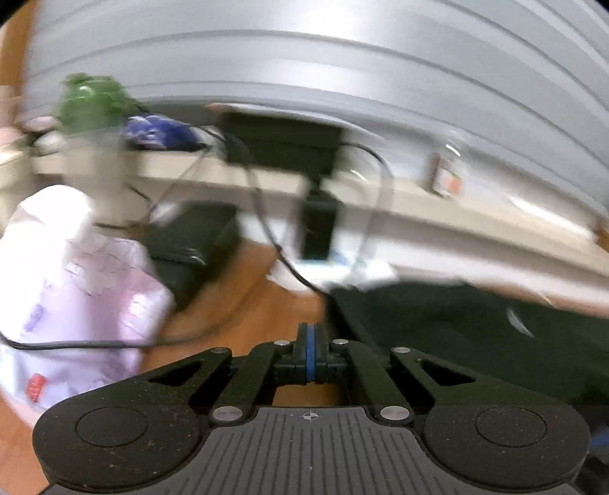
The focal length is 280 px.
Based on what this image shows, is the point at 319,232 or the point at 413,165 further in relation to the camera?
the point at 413,165

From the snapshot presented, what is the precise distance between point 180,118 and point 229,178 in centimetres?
14.9

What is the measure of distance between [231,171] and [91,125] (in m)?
0.167

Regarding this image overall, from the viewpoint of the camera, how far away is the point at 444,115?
33.2 cm

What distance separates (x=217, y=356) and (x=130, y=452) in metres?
0.047

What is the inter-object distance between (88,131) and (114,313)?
7.50 inches

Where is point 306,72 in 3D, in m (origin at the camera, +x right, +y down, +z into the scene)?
(-0.004, -0.239, 0.316)

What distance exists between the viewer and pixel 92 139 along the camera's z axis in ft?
0.689

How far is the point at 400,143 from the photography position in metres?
0.357

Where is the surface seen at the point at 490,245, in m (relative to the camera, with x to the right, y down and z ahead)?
(0.267, -0.017, 0.364)

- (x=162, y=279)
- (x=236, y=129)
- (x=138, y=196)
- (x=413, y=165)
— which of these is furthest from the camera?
(x=413, y=165)

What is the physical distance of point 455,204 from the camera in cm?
31.0

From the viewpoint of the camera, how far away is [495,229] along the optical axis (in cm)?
30.9

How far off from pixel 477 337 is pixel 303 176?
0.251 meters

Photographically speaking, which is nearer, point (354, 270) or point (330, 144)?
point (330, 144)

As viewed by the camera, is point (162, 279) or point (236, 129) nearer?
point (162, 279)

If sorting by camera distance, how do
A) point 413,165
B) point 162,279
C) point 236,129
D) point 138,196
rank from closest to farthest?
point 162,279, point 236,129, point 138,196, point 413,165

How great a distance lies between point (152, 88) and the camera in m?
0.320

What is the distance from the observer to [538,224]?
357 millimetres

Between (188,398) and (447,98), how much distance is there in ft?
1.394

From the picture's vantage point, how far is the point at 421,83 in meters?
0.312

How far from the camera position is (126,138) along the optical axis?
0.877 feet

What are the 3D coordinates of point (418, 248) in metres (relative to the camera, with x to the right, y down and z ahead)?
(0.147, -0.013, 0.369)
